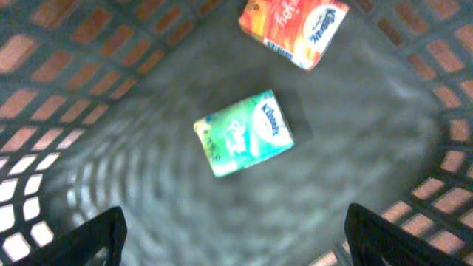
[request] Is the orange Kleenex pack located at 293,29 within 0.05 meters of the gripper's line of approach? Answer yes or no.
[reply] No.
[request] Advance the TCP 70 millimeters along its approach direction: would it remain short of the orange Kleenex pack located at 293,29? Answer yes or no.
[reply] Yes.
